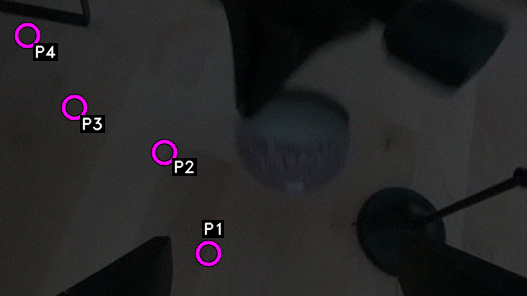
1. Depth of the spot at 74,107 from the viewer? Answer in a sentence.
From the look of it, the spot at 74,107 is 320 millimeters from the camera.
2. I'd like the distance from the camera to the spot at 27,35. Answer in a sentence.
From the viewpoint of this photo, the spot at 27,35 is 335 millimeters away.
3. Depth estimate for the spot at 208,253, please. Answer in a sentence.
From where the picture was taken, the spot at 208,253 is about 298 millimeters away.
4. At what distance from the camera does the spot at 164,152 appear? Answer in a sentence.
The spot at 164,152 lies at roughly 320 millimeters from the camera.
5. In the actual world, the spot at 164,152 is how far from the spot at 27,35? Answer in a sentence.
The 3D distance between the spot at 164,152 and the spot at 27,35 comes to 145 millimeters.
